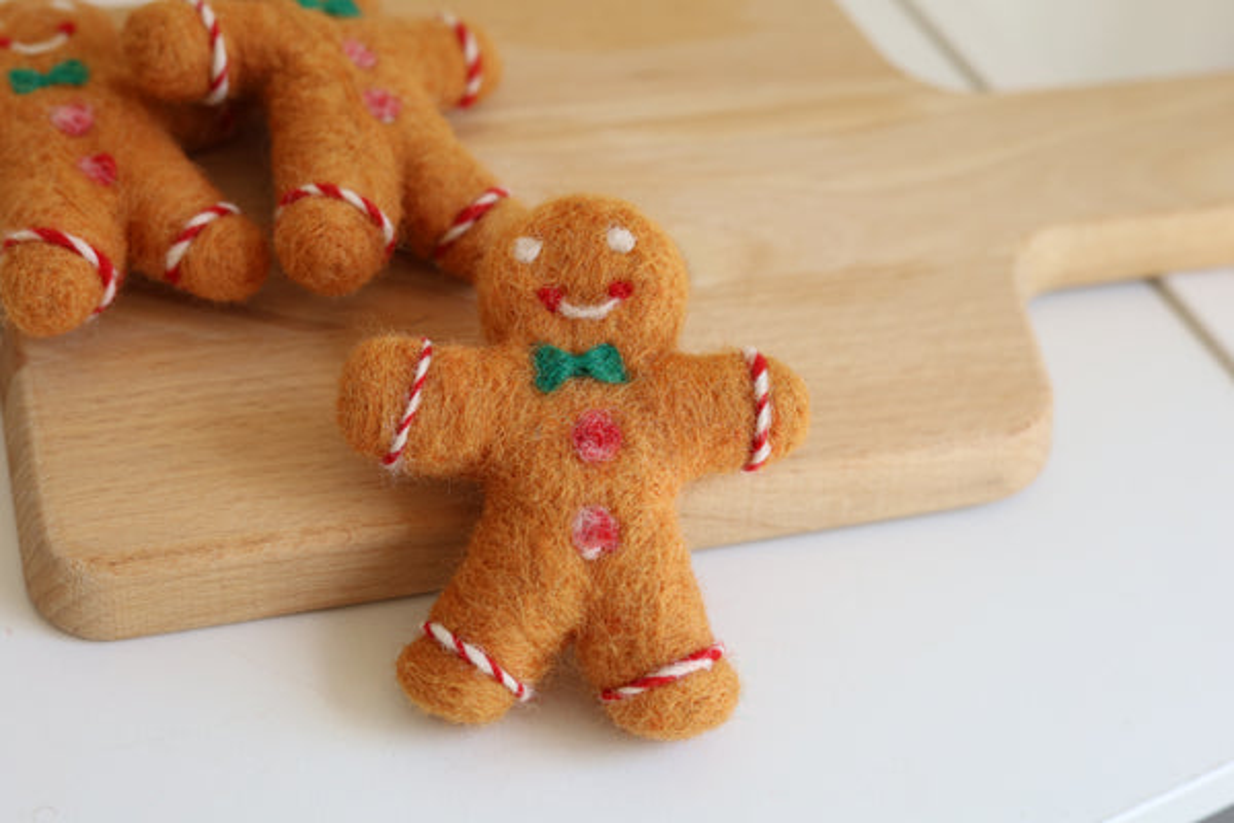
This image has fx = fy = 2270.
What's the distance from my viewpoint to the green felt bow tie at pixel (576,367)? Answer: That's 43.6 centimetres.
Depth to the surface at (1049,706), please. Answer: 45.2 centimetres, roughly.
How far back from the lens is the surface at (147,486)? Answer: Roughly 44.8 centimetres from the viewpoint.
